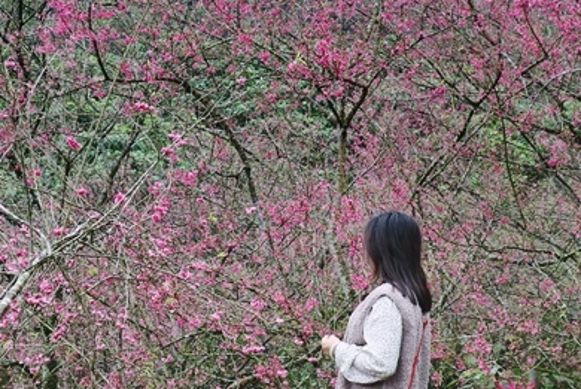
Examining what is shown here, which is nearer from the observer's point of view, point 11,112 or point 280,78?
point 11,112

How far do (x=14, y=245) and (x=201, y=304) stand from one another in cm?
88

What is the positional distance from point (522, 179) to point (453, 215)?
2.27 ft

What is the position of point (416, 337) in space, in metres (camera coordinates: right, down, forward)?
(0.39, 0.45, 2.78)

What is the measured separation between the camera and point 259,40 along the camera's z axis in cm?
497

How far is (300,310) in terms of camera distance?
398 centimetres

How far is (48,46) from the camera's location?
4.73 m

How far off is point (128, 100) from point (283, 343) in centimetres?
164

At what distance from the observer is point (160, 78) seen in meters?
4.94

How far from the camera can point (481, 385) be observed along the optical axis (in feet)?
14.2

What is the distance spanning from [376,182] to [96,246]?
1.71 metres

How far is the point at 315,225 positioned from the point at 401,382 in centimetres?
173

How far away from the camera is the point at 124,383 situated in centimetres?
373

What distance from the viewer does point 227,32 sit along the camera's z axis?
5.01 m

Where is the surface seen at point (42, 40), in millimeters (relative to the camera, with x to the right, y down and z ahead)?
(-1337, -827, 4903)

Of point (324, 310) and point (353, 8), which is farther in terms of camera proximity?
point (353, 8)

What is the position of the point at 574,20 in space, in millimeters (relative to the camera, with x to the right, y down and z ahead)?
(1529, -938, 4812)

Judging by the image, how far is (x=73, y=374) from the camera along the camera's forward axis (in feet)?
13.1

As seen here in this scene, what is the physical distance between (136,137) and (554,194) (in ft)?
8.06

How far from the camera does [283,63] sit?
16.3 feet
